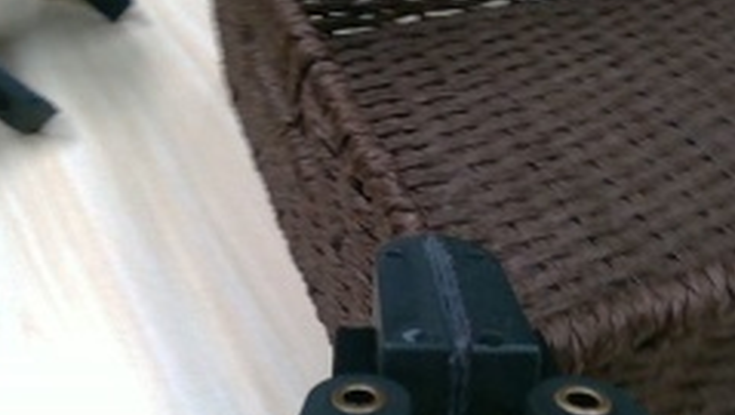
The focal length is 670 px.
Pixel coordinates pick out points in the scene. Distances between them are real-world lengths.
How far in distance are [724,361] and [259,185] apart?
19.8 centimetres

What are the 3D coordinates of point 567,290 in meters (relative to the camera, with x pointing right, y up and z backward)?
(0.070, -0.029, -0.234)

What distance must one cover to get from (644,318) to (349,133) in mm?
73

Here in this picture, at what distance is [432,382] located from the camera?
76mm

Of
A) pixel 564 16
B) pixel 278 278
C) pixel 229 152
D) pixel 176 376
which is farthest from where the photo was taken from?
pixel 564 16

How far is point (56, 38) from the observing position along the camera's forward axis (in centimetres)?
36.8

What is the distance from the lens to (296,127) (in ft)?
0.664

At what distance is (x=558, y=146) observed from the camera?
0.930 ft

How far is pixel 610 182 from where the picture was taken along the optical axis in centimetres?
26.9

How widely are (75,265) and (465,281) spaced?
0.714 feet

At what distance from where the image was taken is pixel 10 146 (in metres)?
0.312

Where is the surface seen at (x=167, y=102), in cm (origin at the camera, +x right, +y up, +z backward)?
(-9.8, 5.1, -33.0)

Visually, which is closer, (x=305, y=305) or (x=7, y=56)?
(x=305, y=305)

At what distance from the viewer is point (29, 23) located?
1.242ft

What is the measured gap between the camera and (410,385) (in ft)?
0.250

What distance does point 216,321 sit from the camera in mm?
247

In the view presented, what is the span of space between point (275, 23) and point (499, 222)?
0.116m

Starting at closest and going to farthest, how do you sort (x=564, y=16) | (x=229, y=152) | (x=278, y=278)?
(x=278, y=278) < (x=229, y=152) < (x=564, y=16)

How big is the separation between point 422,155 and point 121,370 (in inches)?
5.68

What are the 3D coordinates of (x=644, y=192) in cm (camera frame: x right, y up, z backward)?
(10.9, 0.6, -26.5)

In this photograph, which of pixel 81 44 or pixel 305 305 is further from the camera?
pixel 81 44

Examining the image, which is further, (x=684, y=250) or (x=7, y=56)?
(x=7, y=56)

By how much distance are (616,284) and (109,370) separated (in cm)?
18.3
